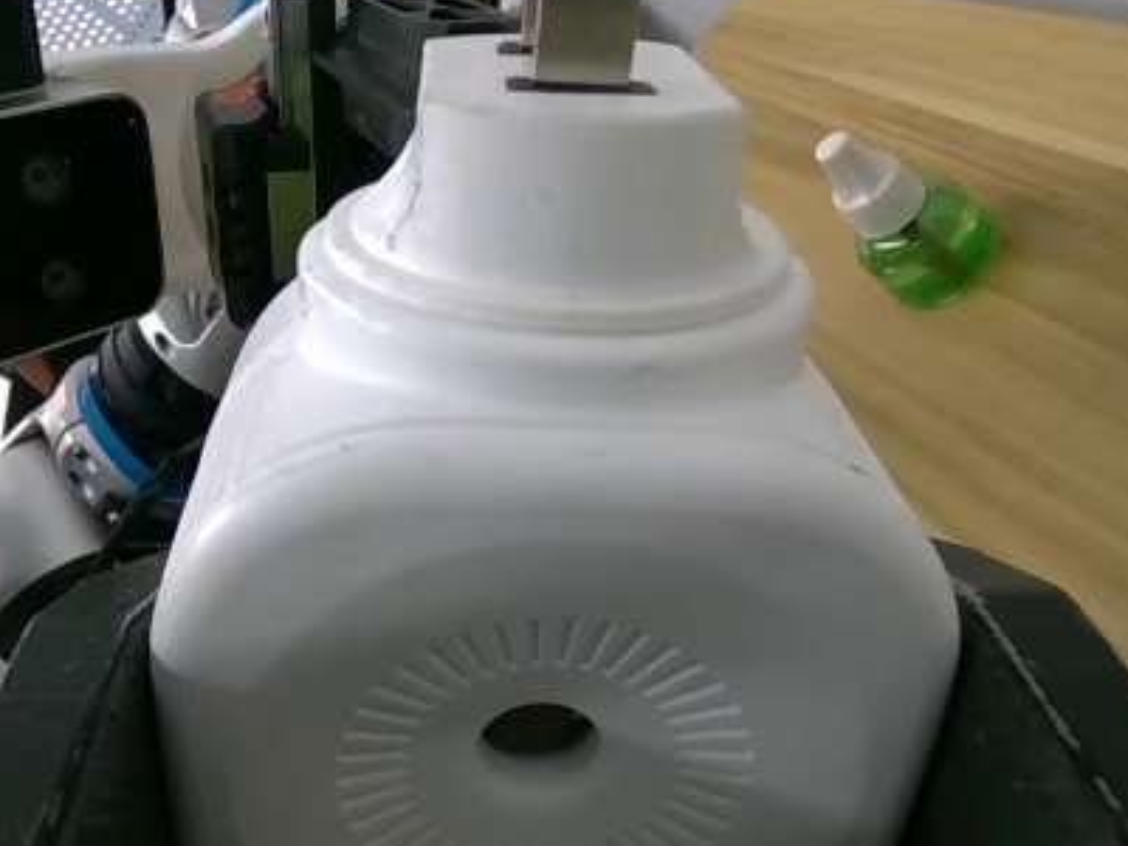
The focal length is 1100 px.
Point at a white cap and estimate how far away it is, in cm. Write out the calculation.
Location: (881, 195)
Edge pixels: (824, 140), (907, 224)
Span in pixels = √((907 - 824)² + (224 - 140)²) = 118 px
Physical span ≈ 4.6 cm
Distance = focal length × physical span / span in pixels = 1100 × 4.6 / 118 = 42.9 cm
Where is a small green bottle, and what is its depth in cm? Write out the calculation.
Location: (929, 243)
Edge pixels: (819, 144), (974, 284)
Span in pixels = √((974 - 819)² + (284 - 144)²) = 209 px
Physical span ≈ 8.0 cm
Distance = focal length × physical span / span in pixels = 1100 × 8.0 / 209 = 42.1 cm
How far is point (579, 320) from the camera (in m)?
0.069
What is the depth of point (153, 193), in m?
0.198
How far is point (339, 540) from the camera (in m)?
0.068
